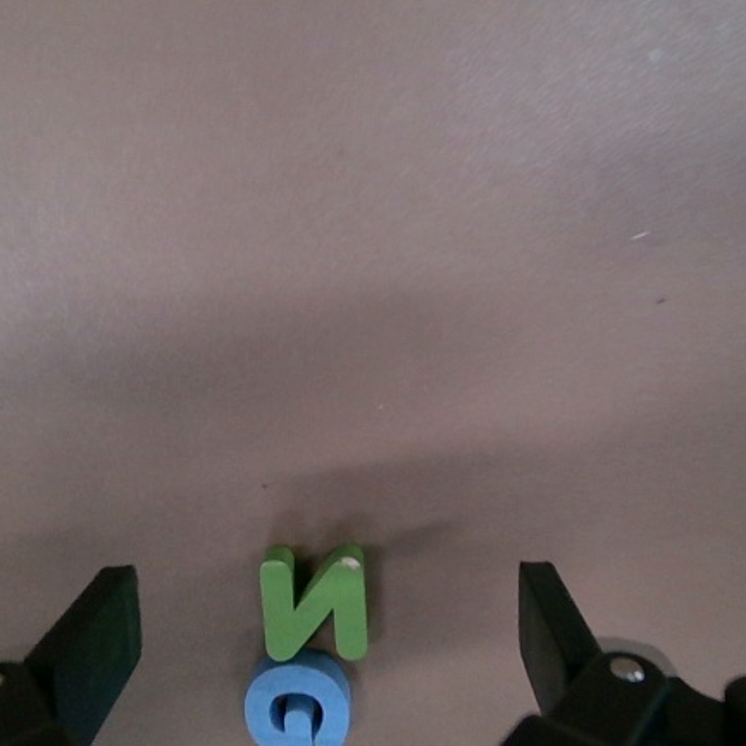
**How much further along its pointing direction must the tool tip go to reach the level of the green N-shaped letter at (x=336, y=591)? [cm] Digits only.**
2.2

